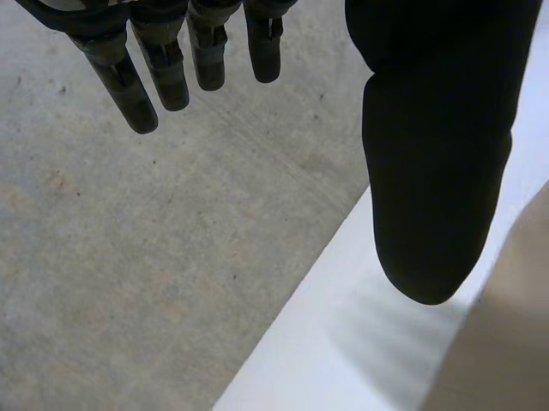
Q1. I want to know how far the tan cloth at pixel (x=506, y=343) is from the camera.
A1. Maybe 21.2 centimetres.

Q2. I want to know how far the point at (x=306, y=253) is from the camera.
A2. Maybe 59.3 centimetres.

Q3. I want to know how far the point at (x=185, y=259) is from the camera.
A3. Maybe 54.9 centimetres.

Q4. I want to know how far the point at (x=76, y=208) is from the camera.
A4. Maybe 51.4 centimetres.

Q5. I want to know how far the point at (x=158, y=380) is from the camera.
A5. Maybe 53.8 centimetres.

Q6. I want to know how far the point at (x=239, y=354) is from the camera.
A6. Maybe 56.5 centimetres.

